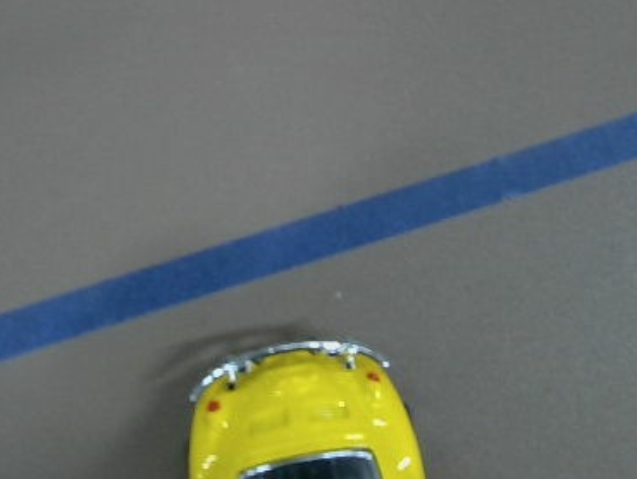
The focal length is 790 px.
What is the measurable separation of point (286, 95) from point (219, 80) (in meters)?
0.017

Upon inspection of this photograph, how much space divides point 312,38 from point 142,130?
47mm

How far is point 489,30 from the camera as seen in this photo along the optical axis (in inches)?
7.62

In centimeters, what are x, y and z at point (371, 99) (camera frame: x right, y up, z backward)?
(1.3, 3.4, -19.1)

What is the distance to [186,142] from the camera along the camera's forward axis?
0.188m

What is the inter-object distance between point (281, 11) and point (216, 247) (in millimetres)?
60

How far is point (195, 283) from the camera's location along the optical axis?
187 mm

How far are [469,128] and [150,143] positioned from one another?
7.7 cm

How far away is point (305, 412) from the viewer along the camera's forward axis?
15.9cm

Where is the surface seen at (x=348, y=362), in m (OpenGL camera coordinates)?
(0.006, -0.026, -0.172)

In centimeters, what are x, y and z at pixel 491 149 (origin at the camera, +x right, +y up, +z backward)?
(4.2, 2.2, -19.2)

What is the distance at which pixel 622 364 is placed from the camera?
0.193m

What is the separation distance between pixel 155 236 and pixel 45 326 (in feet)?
0.108

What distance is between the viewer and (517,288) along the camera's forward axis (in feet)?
0.630

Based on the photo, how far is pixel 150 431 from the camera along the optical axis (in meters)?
0.186

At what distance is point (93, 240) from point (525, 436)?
0.111m

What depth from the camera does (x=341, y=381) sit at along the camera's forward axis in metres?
0.166

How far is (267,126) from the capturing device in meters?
0.189
